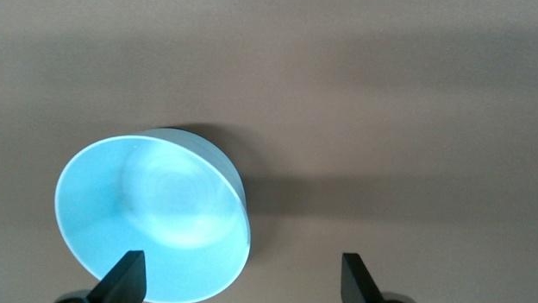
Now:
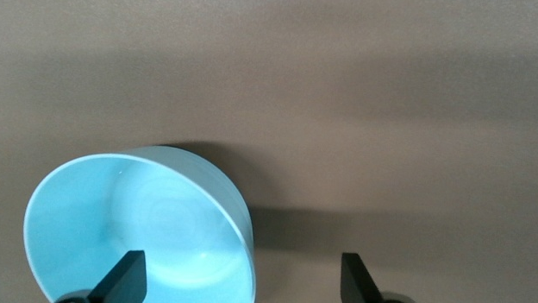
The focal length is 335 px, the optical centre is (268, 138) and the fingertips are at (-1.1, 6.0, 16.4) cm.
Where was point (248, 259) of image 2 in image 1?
[244, 221]
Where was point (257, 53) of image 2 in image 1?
[252, 38]
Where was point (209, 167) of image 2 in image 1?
[209, 144]
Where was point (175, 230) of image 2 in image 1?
[178, 199]
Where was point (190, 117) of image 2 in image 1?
[191, 100]
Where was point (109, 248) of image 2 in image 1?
[121, 217]
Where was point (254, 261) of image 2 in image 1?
[250, 223]
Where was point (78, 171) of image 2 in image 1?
[98, 151]
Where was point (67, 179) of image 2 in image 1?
[88, 159]
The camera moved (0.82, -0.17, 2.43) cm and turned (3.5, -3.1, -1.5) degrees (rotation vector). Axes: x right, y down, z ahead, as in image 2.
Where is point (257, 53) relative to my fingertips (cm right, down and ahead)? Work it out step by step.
In image 1: (252, 38)
Lens distortion: small
Corrected for the turn = (252, 38) rotated by (-3.5, 3.1, 1.5) degrees = (273, 60)
Parallax in x = 273 - 257 = 16 px
Pixels from centre = 273 - 268 = 5 px
Depth = (focal length * move right - pixels from centre * move ahead) / parallax = (335 * 0.82 - 5 * 2.43) / 16 = (274.7 - 12.15) / 16 = 262.55 / 16 = 16.4 cm
Right of the camera = (x - centre x) * depth / focal length = (257 - 268) * 16.4 / 335 = -0.5 cm
Down from the camera = (y - centre y) * depth / focal length = (53 - 138) * 16.4 / 335 = -4.2 cm
From the fingertips = (right, down, depth) - fingertips = (-0.5, -4.2, 16.4) - (-1.1, 6.0, 16.4) = (0.6, -10.2, 0.0) cm
If I closed now, would that point be between the fingertips? no
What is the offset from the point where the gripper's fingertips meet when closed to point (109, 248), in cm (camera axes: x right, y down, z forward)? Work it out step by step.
In image 1: (121, 217)
Lens distortion: small
Corrected for the turn = (121, 217) rotated by (-3.5, 3.1, 1.5) degrees = (138, 233)
Parallax in x = 138 - 109 = 29 px
Pixels from centre = 138 - 268 = -130 px
Depth = (focal length * move right - pixels from centre * move ahead) / parallax = (335 * 0.82 - (-130) * 2.43) / 29 = (274.7 - (-315.9)) / 29 = 590.6 / 29 = 20.4 cm
Right of the camera = (x - centre x) * depth / focal length = (109 - 268) * 20.4 / 335 = -9.7 cm
Down from the camera = (y - centre y) * depth / focal length = (248 - 138) * 20.4 / 335 = 6.7 cm
From the fingertips = (right, down, depth) - fingertips = (-9.7, 6.7, 20.4) - (-1.1, 6.0, 16.4) = (-8.6, 0.7, 4.0) cm
If I closed now, would that point be between the fingertips? no
